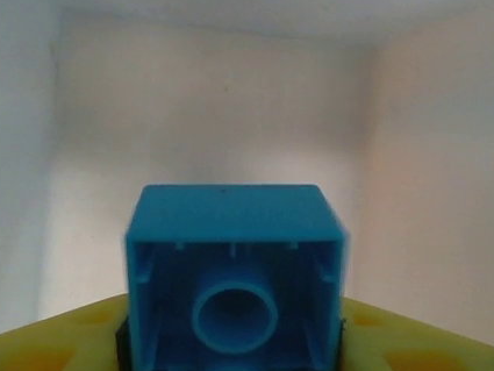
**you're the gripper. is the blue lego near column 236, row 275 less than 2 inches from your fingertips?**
yes

